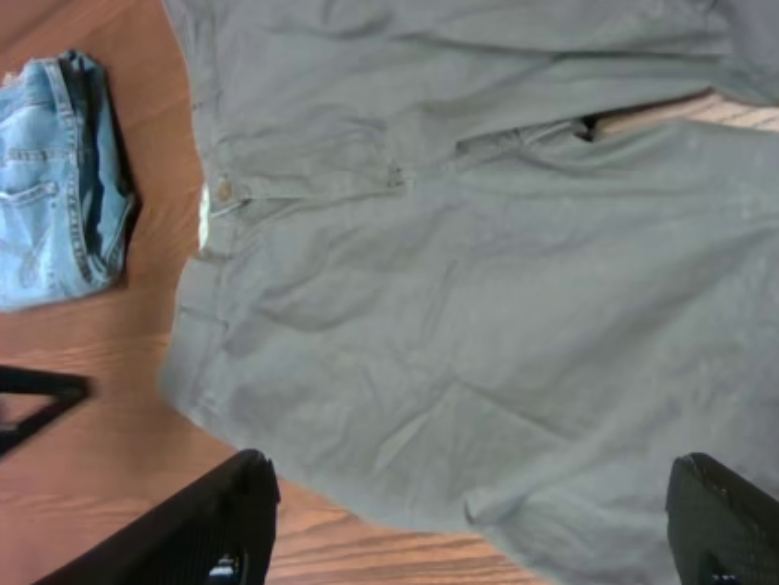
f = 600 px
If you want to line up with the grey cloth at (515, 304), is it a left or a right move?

right

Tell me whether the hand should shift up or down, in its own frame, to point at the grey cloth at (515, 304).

down

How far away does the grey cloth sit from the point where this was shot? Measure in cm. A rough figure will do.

39

